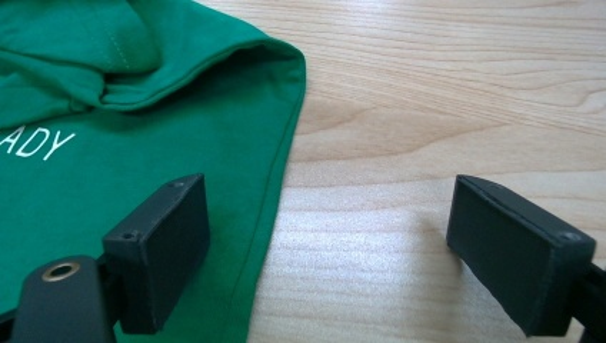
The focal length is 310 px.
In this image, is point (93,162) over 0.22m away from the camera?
no

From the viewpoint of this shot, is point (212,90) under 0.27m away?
yes

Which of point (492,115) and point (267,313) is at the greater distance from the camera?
point (492,115)

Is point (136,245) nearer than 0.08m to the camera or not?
yes

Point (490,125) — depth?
0.127m

